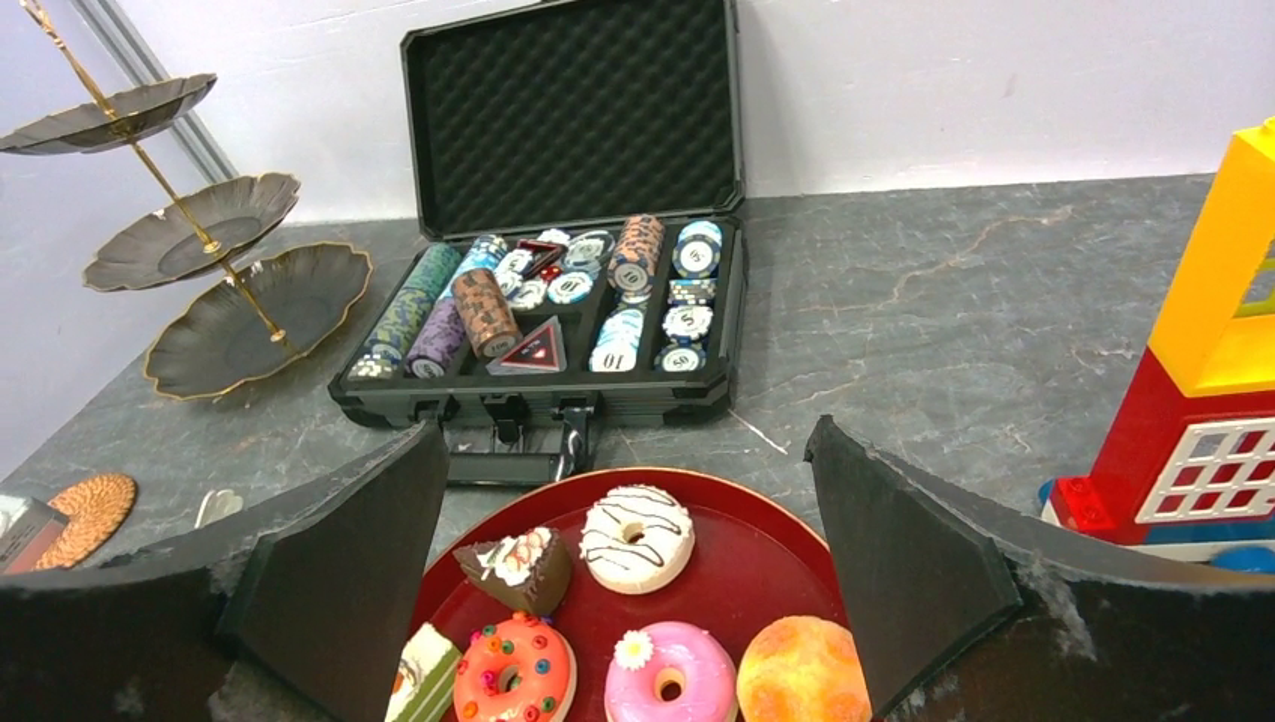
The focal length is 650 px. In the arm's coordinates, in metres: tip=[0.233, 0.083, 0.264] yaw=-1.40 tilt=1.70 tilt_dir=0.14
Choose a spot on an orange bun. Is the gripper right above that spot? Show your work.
Orange bun: pixel (799, 683)
Where the gripper would land: below the picture
Error right in the picture ≈ 0.030 m
Error up in the picture ≈ 0.022 m
Picture right, in the arm's axes = (cos(yaw), sin(yaw)) = (cos(-1.40), sin(-1.40)) = (0.170, -0.985)
Picture up, in the arm's axes = (-sin(yaw), cos(yaw)) = (0.985, 0.170)
Move = error right × picture right + error up × picture up = 0.030 × (0.170, -0.985) + 0.022 × (0.985, 0.170) = (0.027, -0.026) m
Target = tip + move = (0.233, 0.083) + (0.027, -0.026) = (0.260, 0.057) m
Distance to move = √(0.027² + (-0.026)²) = 0.037 m
Lined up (within 0.02 m)? 0.037 ≥ 0.02, so no
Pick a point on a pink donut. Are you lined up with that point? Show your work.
Pink donut: pixel (671, 676)
Where the gripper would land: below the picture
Error right in the picture ≈ -0.033 m
Error up in the picture ≈ 0.037 m
Picture right, in the arm's axes = (cos(yaw), sin(yaw)) = (cos(-1.40), sin(-1.40)) = (0.170, -0.985)
Picture up, in the arm's axes = (-sin(yaw), cos(yaw)) = (0.985, 0.170)
Move = error right × picture right + error up × picture up = -0.033 × (0.170, -0.985) + 0.037 × (0.985, 0.170) = (0.031, 0.039) m
Target = tip + move = (0.233, 0.083) + (0.031, 0.039) = (0.264, 0.122) m
Distance to move = √(0.031² + 0.039²) = 0.050 m
Lined up (within 0.02 m)? 0.050 ≥ 0.02, so no
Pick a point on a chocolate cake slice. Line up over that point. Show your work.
Chocolate cake slice: pixel (516, 567)
Where the gripper would land: below the picture
Error right in the picture ≈ -0.118 m
Error up in the picture ≈ 0.097 m
Picture right, in the arm's axes = (cos(yaw), sin(yaw)) = (cos(-1.40), sin(-1.40)) = (0.170, -0.985)
Picture up, in the arm's axes = (-sin(yaw), cos(yaw)) = (0.985, 0.170)
Move = error right × picture right + error up × picture up = -0.118 × (0.170, -0.985) + 0.097 × (0.985, 0.170) = (0.075, 0.133) m
Target = tip + move = (0.233, 0.083) + (0.075, 0.133) = (0.308, 0.216) m
Distance to move = √(0.075² + 0.133²) = 0.153 m
Lined up before the move (within 0.02 m)? 0.153 ≥ 0.02, so no
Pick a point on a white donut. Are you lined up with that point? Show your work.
White donut: pixel (639, 530)
Where the gripper would land: below the picture
Error right in the picture ≈ -0.052 m
Error up in the picture ≈ 0.131 m
Picture right, in the arm's axes = (cos(yaw), sin(yaw)) = (cos(-1.40), sin(-1.40)) = (0.170, -0.985)
Picture up, in the arm's axes = (-sin(yaw), cos(yaw)) = (0.985, 0.170)
Move = error right × picture right + error up × picture up = -0.052 × (0.170, -0.985) + 0.131 × (0.985, 0.170) = (0.120, 0.073) m
Target = tip + move = (0.233, 0.083) + (0.120, 0.073) = (0.353, 0.156) m
Distance to move = √(0.120² + 0.073²) = 0.140 m
Lined up (within 0.02 m)? 0.140 ≥ 0.02, so no
